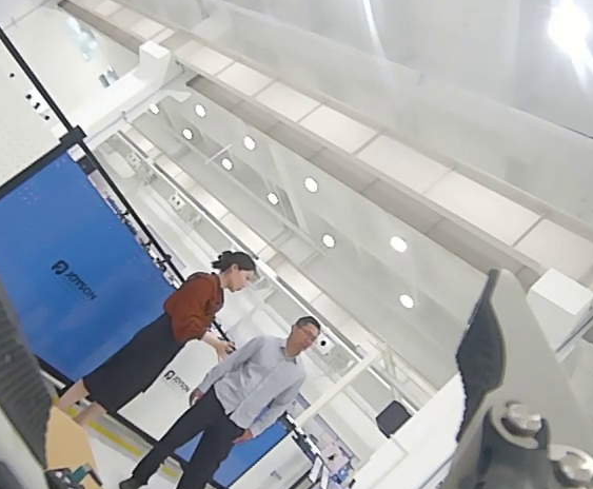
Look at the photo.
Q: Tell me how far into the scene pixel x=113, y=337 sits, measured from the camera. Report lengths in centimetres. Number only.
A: 331.9
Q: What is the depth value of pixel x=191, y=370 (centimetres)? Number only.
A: 401.0
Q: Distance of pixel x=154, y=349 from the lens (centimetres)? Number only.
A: 310.1
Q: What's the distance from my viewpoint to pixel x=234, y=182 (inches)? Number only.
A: 281.0
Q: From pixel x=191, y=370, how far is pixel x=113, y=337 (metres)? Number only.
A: 0.885
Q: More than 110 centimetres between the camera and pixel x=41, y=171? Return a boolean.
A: True
